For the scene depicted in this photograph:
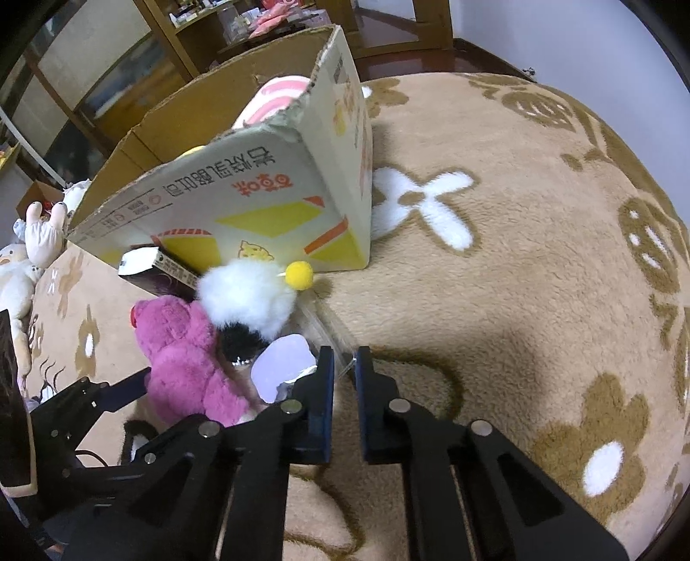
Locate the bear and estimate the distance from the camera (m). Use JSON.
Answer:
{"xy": [186, 358], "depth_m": 0.129}

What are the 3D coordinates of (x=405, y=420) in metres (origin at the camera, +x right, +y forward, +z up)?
(0.018, 0.072, -0.041)

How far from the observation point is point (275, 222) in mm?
119

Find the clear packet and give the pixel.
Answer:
(326, 335)

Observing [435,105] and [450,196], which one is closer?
[450,196]

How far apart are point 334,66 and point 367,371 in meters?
0.136

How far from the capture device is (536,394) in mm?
106

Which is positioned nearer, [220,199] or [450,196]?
[220,199]

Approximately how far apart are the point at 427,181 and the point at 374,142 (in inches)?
2.62

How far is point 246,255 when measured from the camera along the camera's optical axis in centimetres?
15.0

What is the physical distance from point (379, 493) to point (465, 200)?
0.597ft

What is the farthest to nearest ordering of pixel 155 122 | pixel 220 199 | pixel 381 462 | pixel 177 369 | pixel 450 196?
pixel 155 122 → pixel 450 196 → pixel 177 369 → pixel 220 199 → pixel 381 462

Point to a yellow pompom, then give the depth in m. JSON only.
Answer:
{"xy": [300, 274], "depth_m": 0.134}

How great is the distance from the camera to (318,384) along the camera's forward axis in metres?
0.094

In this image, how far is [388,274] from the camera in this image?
15.5cm

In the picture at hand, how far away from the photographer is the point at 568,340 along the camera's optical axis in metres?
0.110

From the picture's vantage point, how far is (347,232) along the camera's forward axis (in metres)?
0.125

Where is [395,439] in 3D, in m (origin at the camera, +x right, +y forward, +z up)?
(0.015, 0.069, -0.046)

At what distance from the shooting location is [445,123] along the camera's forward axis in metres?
0.194

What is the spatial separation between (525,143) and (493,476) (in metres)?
0.236
